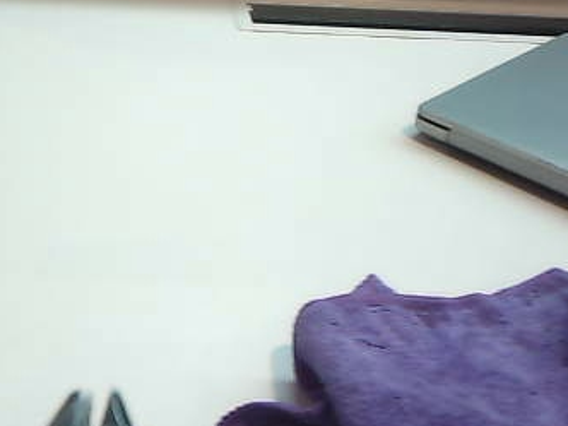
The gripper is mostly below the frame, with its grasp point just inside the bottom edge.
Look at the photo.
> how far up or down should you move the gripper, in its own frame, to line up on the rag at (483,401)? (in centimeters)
Down: 14.1 cm.
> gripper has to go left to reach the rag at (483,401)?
Nope.
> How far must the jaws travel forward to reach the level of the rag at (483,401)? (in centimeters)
About 12.5 cm.
